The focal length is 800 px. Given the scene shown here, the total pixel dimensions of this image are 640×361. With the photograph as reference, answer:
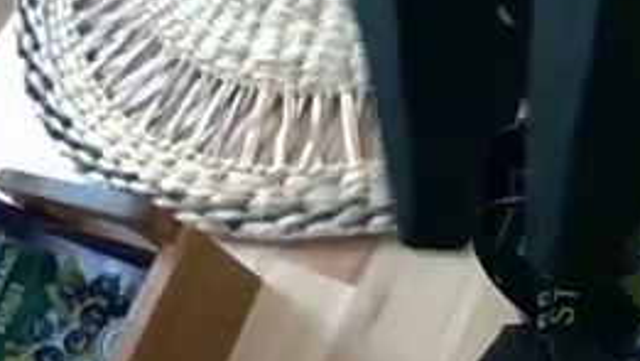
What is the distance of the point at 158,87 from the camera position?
37.3cm

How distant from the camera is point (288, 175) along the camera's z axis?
0.319m

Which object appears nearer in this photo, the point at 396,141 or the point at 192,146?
the point at 396,141

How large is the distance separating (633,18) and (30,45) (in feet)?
1.257

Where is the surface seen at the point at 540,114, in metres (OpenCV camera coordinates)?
(0.025, -0.008, 0.087)

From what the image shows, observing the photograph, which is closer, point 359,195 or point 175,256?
point 175,256

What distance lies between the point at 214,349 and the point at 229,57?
13.5cm

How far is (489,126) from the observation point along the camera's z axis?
0.380 feet

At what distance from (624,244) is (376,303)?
0.194 meters

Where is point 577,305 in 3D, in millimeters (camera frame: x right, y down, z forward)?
(35, 17, 104)

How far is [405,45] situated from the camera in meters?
0.110

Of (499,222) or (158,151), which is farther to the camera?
(158,151)

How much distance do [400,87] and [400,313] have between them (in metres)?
0.177

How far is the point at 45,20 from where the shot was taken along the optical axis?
1.394 feet

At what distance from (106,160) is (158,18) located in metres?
0.075

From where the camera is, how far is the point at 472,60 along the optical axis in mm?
115

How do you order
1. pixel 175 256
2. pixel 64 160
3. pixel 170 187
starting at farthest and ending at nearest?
pixel 64 160 → pixel 170 187 → pixel 175 256

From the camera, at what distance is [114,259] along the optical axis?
0.296 meters

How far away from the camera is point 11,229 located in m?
0.289

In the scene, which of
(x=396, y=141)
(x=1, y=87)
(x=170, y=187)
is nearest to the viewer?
(x=396, y=141)

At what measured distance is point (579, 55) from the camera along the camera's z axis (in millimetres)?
80

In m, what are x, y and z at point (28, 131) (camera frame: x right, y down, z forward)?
(-0.130, -0.021, 0.400)

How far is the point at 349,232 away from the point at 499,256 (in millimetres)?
185
